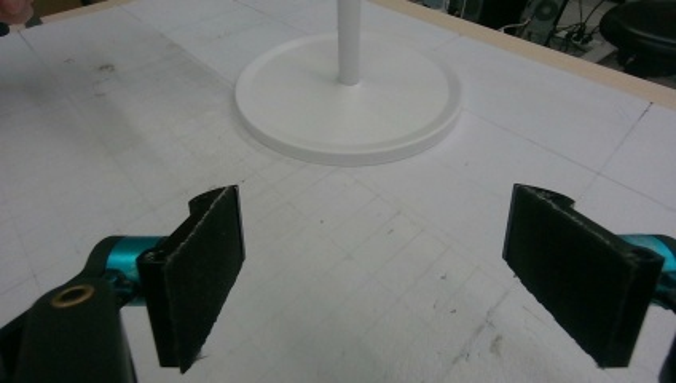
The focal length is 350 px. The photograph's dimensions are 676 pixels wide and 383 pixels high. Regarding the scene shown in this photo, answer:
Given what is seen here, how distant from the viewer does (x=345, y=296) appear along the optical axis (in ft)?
0.619

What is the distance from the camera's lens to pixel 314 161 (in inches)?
10.23

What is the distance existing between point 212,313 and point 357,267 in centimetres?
13.0

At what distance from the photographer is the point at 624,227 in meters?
0.216

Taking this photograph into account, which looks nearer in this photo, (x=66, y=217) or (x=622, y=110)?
(x=66, y=217)

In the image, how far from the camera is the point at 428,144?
0.267 meters

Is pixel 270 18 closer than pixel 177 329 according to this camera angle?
No

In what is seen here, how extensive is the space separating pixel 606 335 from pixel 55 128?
1.261 ft

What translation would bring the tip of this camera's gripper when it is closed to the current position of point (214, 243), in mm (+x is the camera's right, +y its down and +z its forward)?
(-38, 6, -31)

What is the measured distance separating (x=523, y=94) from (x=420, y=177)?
156mm

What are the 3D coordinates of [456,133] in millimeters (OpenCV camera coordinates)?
(97, -47, 283)

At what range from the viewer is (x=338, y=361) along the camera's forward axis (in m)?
0.166

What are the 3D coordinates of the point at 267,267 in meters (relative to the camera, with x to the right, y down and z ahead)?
(-0.041, 0.044, 0.202)

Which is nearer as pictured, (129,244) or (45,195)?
(129,244)

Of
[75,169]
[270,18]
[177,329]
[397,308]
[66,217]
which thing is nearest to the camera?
[177,329]

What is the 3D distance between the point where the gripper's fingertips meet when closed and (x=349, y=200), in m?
0.123

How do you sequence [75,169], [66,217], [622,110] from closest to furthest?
[66,217]
[75,169]
[622,110]

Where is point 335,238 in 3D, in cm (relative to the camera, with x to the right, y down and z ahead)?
(-0.1, 2.9, 21.4)

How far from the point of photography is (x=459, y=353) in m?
0.167

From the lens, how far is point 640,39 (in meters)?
0.883

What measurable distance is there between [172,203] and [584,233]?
0.760 feet

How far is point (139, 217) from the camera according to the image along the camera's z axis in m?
0.228

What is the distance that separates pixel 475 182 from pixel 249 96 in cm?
20.1

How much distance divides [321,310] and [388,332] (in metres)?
0.036

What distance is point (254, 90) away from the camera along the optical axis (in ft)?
1.030

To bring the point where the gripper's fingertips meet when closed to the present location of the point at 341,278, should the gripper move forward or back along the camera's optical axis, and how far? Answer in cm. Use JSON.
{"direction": "forward", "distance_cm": 8.4}

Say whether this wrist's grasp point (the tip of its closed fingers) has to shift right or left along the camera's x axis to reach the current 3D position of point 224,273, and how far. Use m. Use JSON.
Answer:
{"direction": "left", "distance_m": 0.037}
